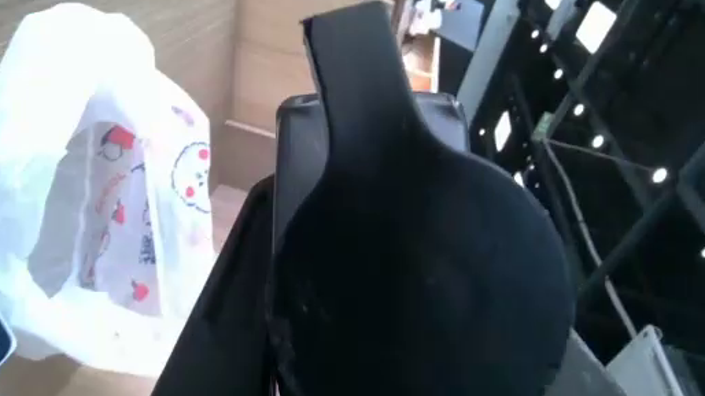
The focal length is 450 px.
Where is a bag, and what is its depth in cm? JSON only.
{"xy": [84, 202], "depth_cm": 47.8}
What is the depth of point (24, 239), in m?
0.35
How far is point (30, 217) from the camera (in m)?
0.34
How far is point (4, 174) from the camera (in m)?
0.30
